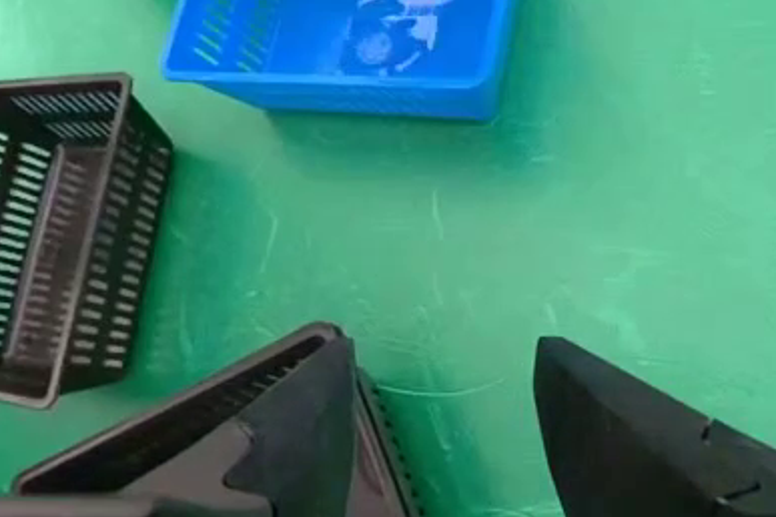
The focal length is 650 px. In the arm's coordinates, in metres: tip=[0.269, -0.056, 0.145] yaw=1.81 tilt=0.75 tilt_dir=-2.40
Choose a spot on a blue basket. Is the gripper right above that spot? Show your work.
Blue basket: pixel (349, 1)
Where the gripper would land: (577, 409)
Offset right in the picture ≈ -0.094 m
Offset up in the picture ≈ 0.199 m
Picture right, in the arm's axes = (cos(yaw), sin(yaw)) = (cos(1.81), sin(1.81)) = (-0.237, 0.972)
Picture up, in the arm's axes = (-sin(yaw), cos(yaw)) = (-0.972, -0.237)
Move = offset right × picture right + offset up × picture up = -0.094 × (-0.237, 0.972) + 0.199 × (-0.972, -0.237) = (-0.171, -0.139) m
New position = tip + move = (0.269, -0.056) + (-0.171, -0.139) = (0.098, -0.195) m
Length of the move = √((-0.171)² + (-0.139)²) = 0.220 m
Lined up (within 0.02 m)? 0.220 ≥ 0.02, so no
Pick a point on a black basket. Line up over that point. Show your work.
Black basket: pixel (21, 321)
Where the gripper would land: (577, 409)
Offset right in the picture ≈ -0.290 m
Offset up in the picture ≈ 0.050 m
Picture right, in the arm's axes = (cos(yaw), sin(yaw)) = (cos(1.81), sin(1.81)) = (-0.237, 0.972)
Picture up, in the arm's axes = (-sin(yaw), cos(yaw)) = (-0.972, -0.237)
Move = offset right × picture right + offset up × picture up = -0.290 × (-0.237, 0.972) + 0.050 × (-0.972, -0.237) = (0.020, -0.294) m
New position = tip + move = (0.269, -0.056) + (0.020, -0.294) = (0.289, -0.350) m
Length of the move = √(0.020² + (-0.294)²) = 0.295 m
Lined up before the move (within 0.02 m)? 0.295 ≥ 0.02, so no
